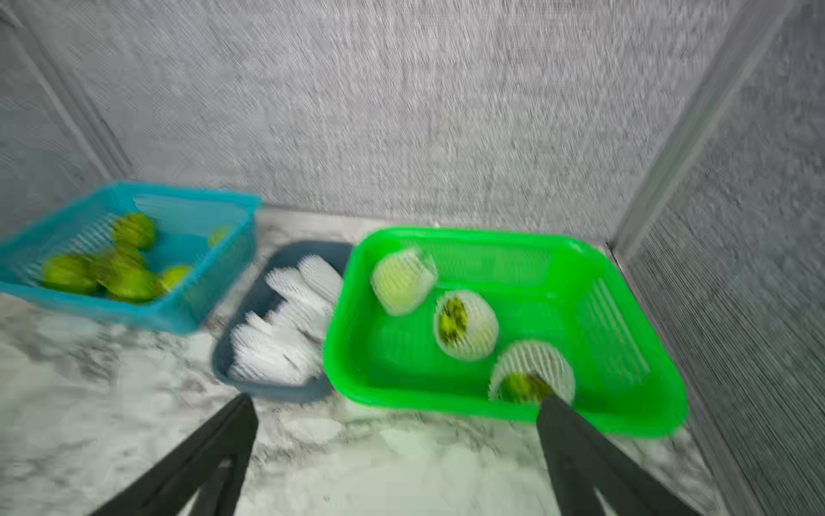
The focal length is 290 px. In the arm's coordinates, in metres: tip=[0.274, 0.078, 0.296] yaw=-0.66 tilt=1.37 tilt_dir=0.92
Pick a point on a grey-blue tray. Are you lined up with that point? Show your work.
Grey-blue tray: pixel (262, 299)
Where the gripper would land if it went straight down: below the image
Offset right in the image ≈ -0.233 m
Offset up in the image ≈ 0.271 m
Image right, in the arm's axes = (cos(yaw), sin(yaw)) = (cos(-0.66), sin(-0.66)) = (0.790, -0.613)
Image up, in the arm's axes = (-sin(yaw), cos(yaw)) = (0.613, 0.790)
Move = offset right × image right + offset up × image up = -0.233 × (0.790, -0.613) + 0.271 × (0.613, 0.790) = (-0.018, 0.357) m
New position = tip + move = (0.274, 0.078) + (-0.018, 0.357) = (0.256, 0.435) m
Length of the move = √((-0.018)² + 0.357²) = 0.357 m
Lined up (within 0.02 m)? 0.357 ≥ 0.02, so no
